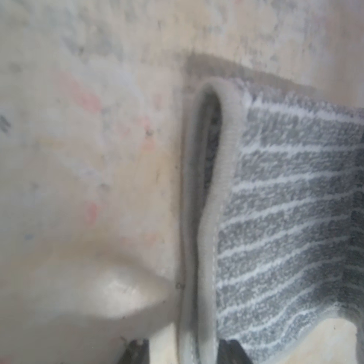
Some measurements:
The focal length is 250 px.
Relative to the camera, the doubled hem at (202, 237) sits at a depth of 8.5 cm.
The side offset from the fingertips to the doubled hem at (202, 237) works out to 0.9 cm right.
